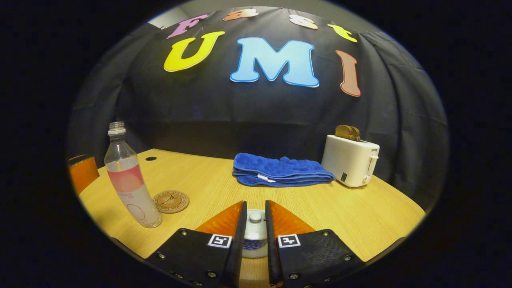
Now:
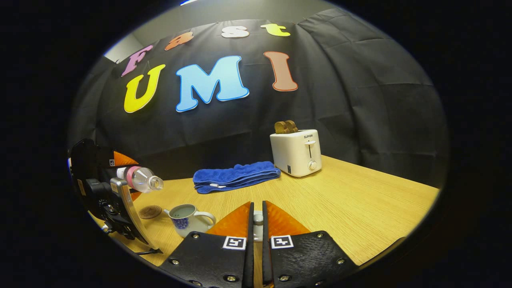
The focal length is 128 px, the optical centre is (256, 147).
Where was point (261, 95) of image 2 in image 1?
[327, 91]
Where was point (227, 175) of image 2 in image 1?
[276, 168]
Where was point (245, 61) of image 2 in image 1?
[317, 52]
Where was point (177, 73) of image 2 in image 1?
[239, 41]
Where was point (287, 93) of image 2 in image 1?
[350, 97]
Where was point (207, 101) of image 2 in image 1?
[271, 78]
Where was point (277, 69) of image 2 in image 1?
[346, 70]
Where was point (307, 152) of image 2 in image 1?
[367, 165]
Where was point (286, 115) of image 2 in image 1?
[345, 120]
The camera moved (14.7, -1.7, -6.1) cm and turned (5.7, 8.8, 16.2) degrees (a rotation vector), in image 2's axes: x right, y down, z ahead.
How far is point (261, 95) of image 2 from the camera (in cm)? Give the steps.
Same point in image 1: (327, 91)
Lens distortion: too large to triangulate
Depth by eye ≈ 62.0 cm
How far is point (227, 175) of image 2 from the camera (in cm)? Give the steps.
Same point in image 1: (276, 168)
Lens distortion: too large to triangulate
Depth by eye ≈ 49.3 cm
